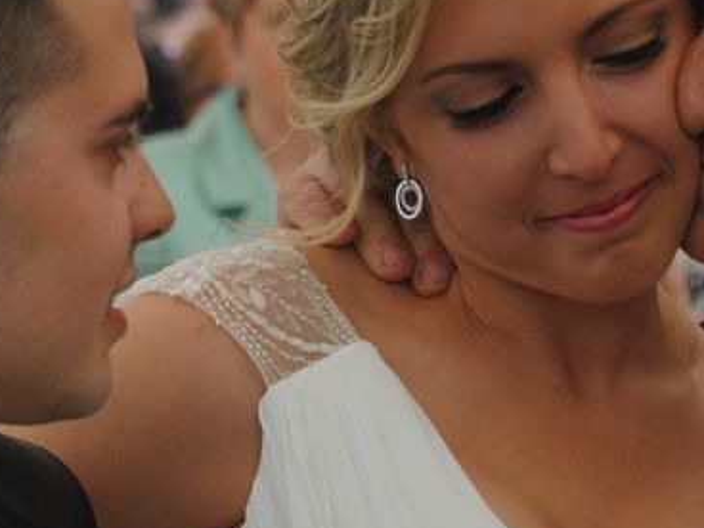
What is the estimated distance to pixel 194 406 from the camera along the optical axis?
120 inches

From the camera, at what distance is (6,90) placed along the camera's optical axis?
7.27 ft

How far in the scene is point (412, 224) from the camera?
3.31m

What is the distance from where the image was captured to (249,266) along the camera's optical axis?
10.5 ft

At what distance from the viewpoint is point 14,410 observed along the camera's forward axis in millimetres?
2322

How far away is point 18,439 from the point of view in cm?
287

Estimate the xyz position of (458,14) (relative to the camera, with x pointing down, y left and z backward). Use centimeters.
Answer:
(-36, -15, -295)

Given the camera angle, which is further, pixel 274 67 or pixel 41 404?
pixel 274 67

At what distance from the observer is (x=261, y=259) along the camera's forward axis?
3.23m

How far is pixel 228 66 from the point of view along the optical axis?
269 inches

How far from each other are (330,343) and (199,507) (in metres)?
0.34

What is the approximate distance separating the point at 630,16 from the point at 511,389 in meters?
0.63

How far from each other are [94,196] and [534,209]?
3.03ft

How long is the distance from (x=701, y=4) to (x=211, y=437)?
38.8 inches

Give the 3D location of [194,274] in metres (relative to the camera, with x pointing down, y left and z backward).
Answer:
(0.02, 0.24, -3.19)

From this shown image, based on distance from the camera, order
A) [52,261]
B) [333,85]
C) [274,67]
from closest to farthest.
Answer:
1. [52,261]
2. [333,85]
3. [274,67]

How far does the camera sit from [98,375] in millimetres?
2373

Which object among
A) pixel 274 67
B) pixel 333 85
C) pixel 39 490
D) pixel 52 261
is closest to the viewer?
pixel 52 261

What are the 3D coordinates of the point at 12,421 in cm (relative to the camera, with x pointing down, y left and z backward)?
(18, 39, -236)

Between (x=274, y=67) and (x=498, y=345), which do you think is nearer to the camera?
(x=498, y=345)

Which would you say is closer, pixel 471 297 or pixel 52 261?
pixel 52 261

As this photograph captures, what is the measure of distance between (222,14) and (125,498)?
3194mm

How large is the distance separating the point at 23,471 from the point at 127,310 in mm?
500
